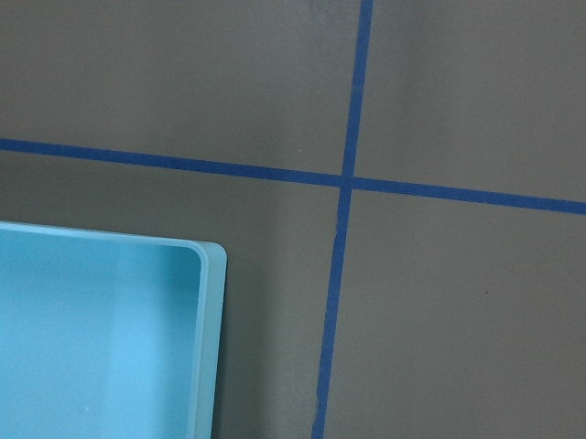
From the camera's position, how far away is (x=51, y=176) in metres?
0.376

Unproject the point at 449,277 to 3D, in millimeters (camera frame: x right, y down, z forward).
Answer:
(134, 51, 362)

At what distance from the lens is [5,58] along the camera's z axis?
0.377 m

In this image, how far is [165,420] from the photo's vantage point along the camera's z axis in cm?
36.9

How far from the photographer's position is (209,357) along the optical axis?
31.4 centimetres

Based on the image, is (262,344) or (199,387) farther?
(262,344)

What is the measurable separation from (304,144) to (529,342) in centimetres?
25.7

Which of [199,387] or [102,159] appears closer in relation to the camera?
[199,387]

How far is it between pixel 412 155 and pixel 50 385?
1.238 feet

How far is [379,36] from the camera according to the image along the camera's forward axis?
0.364 meters

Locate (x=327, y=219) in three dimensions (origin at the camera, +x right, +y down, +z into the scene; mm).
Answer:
(30, 2, 366)

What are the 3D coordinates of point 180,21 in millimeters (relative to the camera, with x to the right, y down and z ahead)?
(-99, -173, 371)

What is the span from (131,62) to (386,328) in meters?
0.323

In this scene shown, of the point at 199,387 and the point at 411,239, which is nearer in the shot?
the point at 199,387

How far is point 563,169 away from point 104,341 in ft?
1.390

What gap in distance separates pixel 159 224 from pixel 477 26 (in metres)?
0.323

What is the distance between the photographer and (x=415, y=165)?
36.3cm

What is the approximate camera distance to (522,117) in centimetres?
36.0

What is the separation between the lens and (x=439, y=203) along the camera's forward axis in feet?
1.190

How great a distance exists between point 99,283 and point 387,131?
0.285m

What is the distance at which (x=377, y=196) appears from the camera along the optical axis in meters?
0.365
